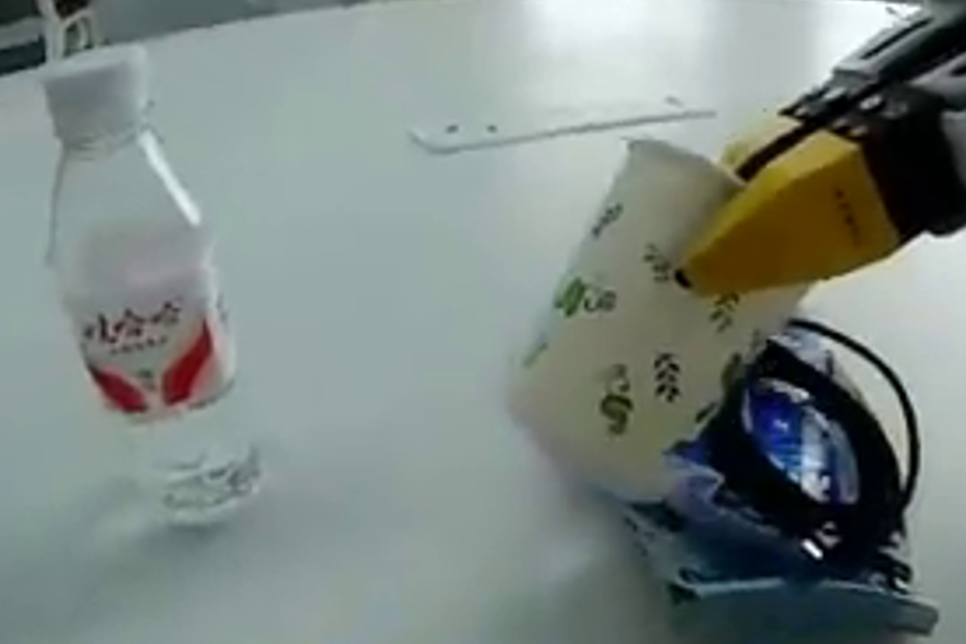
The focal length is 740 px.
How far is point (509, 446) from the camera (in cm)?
30.7
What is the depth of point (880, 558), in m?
0.24
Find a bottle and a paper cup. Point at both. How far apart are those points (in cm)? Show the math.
Bottle: at (134, 260), depth ≈ 18.7 cm
Paper cup: at (631, 362), depth ≈ 17.5 cm
Offset in the image plane ≈ 14.4 cm
Depth offset = 18.7 − 17.5 = 1.2 cm
Distance = √(offset in the image plane² + depth offset²) = √(14.4² + 1.2²) = 14.4 cm
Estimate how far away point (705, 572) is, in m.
0.24
